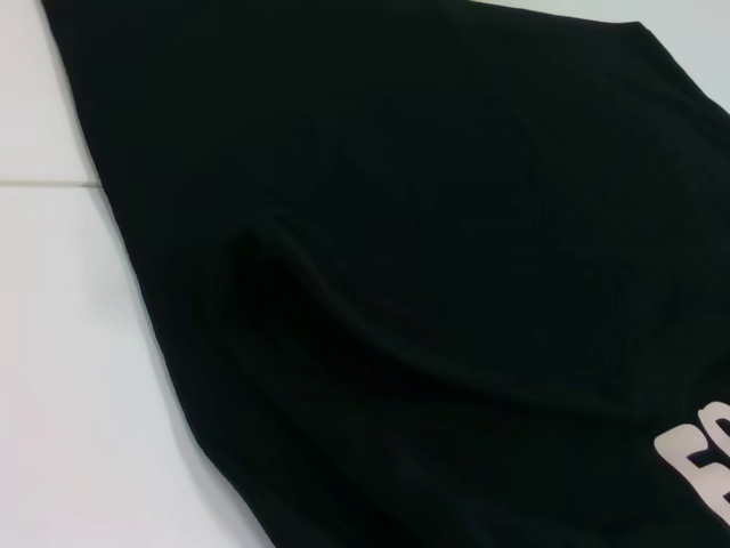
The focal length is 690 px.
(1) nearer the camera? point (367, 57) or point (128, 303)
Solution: Point (128, 303).
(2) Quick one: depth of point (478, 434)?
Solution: 10.2 in.
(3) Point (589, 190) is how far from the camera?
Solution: 16.5 in.
